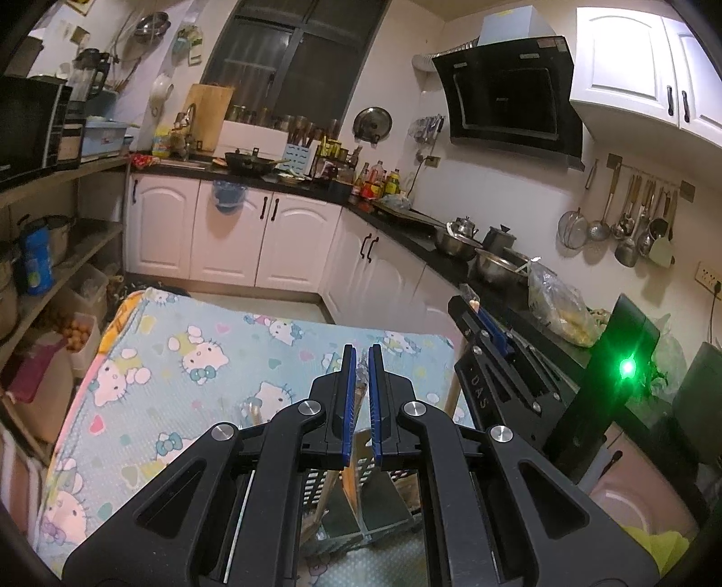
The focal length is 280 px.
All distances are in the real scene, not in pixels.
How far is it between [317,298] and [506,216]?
3.976 feet

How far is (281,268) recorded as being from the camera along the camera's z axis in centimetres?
159.2

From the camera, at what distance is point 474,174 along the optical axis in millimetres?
1396

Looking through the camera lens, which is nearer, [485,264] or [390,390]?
[390,390]

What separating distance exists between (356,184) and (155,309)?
66.10 inches

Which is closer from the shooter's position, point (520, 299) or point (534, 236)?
point (520, 299)

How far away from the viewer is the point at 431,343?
68.4 centimetres

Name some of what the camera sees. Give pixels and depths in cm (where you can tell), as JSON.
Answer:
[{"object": "Hello Kitty cloth", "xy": [181, 361], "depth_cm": 36.5}, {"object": "perforated utensil basket", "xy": [361, 492]}, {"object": "plastic-wrapped utensil", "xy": [360, 389]}]

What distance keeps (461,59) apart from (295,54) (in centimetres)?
124.8

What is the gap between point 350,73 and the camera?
65.67 inches

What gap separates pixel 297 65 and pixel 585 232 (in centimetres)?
210.0

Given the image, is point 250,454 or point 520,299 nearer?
point 250,454

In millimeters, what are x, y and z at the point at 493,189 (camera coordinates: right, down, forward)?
(697, -514, 1272)

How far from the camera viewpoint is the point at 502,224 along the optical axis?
1.213m

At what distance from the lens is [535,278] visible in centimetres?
56.5

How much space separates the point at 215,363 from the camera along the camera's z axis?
0.396m

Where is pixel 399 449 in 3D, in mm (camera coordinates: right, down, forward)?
(11, 44, 67)

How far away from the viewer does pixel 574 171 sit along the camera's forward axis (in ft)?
2.810
